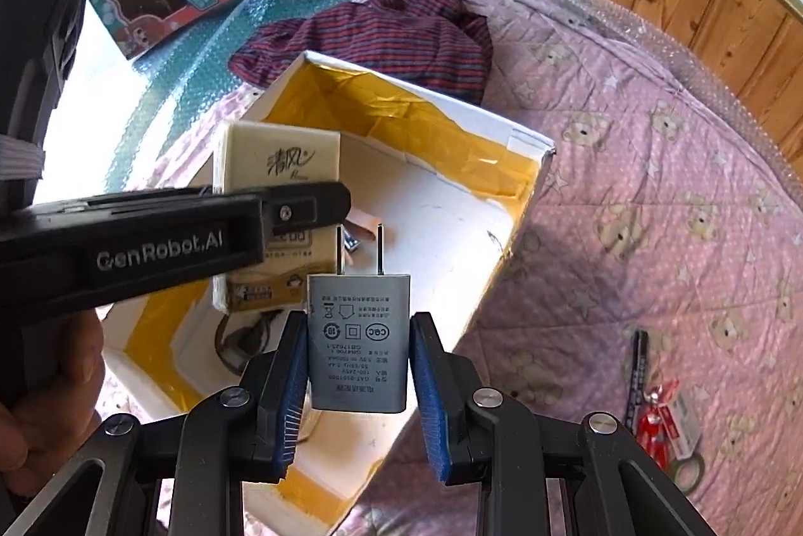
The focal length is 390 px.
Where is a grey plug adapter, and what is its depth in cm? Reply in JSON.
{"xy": [359, 341], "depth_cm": 10.9}
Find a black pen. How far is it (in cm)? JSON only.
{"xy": [638, 367], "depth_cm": 26.8}
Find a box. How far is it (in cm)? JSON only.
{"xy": [455, 225], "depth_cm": 36.2}
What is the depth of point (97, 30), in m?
0.695
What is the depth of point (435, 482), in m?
0.270
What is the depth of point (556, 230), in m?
0.342
